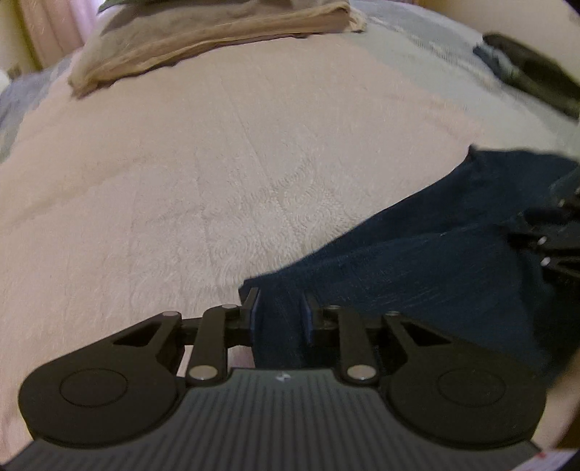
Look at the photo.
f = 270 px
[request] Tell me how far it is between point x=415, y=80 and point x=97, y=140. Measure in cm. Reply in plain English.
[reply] Looks like 51.9 cm.
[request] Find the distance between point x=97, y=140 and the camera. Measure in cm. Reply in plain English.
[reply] The camera is 32.6 cm from point x=97, y=140.
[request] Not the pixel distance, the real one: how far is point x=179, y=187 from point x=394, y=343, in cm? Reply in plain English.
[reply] Best guess: 23.5 cm.
